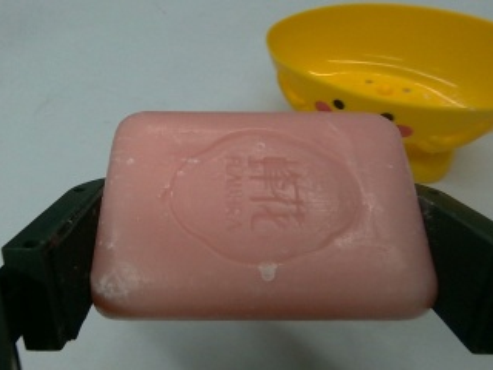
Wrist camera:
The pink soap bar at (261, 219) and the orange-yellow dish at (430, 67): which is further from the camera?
The orange-yellow dish is further.
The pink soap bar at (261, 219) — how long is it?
My estimate is 7.5 cm.
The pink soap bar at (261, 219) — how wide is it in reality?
The pink soap bar at (261, 219): about 5.0 cm.
